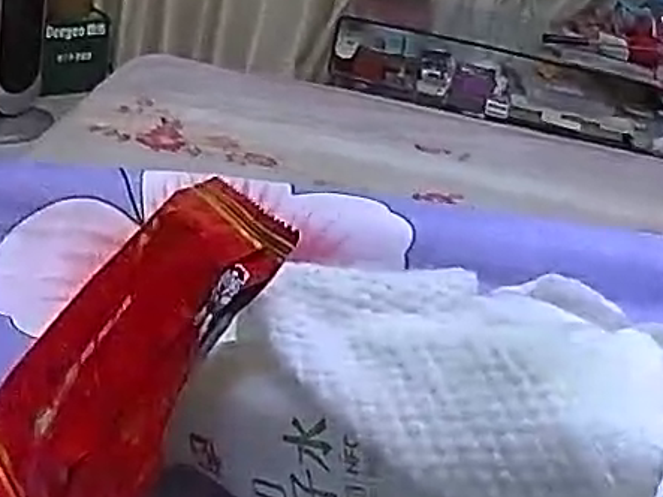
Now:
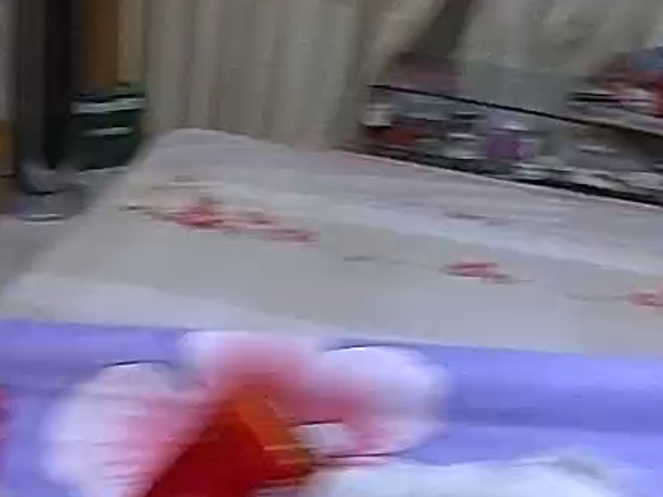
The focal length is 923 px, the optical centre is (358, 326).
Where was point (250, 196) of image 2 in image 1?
[214, 121]
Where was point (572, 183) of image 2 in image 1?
[541, 123]
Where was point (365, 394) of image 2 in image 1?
[329, 239]
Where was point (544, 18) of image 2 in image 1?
out of view
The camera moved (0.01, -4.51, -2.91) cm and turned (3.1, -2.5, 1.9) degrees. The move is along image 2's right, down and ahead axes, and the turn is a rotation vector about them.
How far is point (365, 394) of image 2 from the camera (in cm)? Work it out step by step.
Same point in image 1: (329, 239)
Lens distortion: small
Without the rotation = (329, 239) rotated by (-3.1, 2.5, -1.9) degrees = (367, 290)
Disparity in y = 290 − 394 = -104 px
Pixels from centre = 290 − 326 = -36 px
Depth = (focal length × move down − pixels from centre × move ahead) ÷ disparity = (923 × (-4.51) − (-36) × (-2.91)) ÷ (-104) = (-4162.73 − 104.76) ÷ (-104) = -4267.49 ÷ (-104) = 41.0 cm
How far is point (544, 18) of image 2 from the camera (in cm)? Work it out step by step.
Same point in image 1: out of view, so can't triangulate
Depth ≈ 271.3 cm
